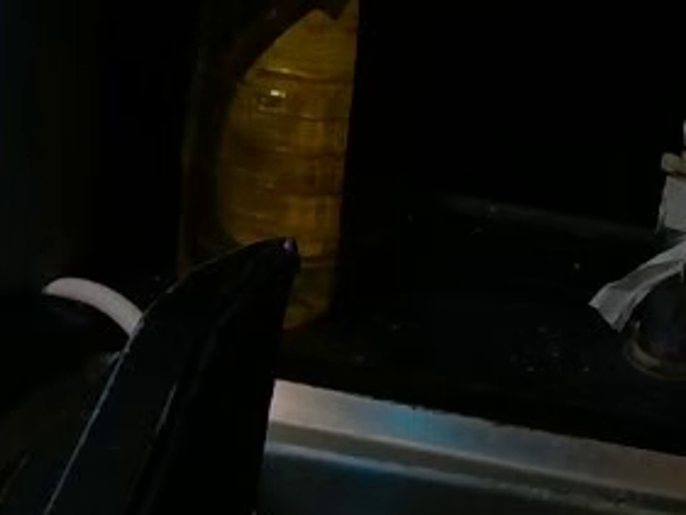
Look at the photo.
- At what distance from the camera does point 487,421 appear?
- 447 mm
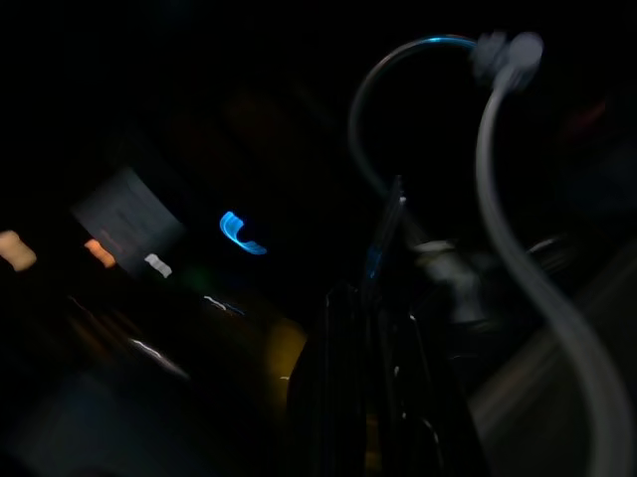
- At what distance from the camera does point 114,248 appear?
- 439 mm
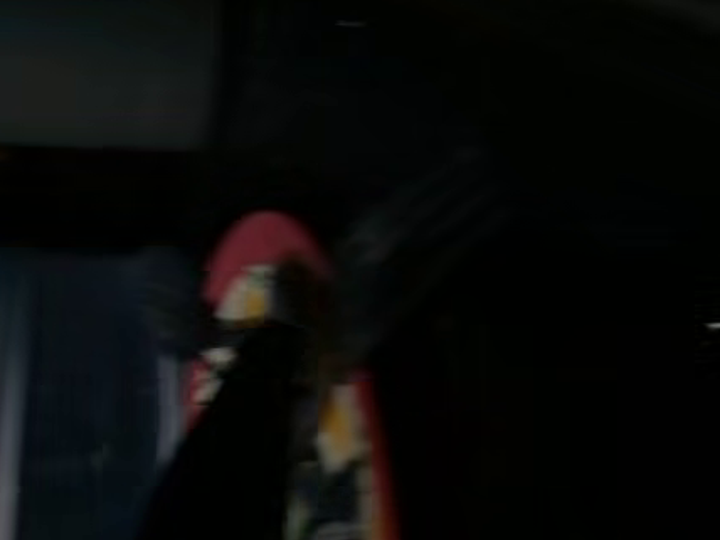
- At what distance from the camera does point 54,56 appear?
- 312 mm
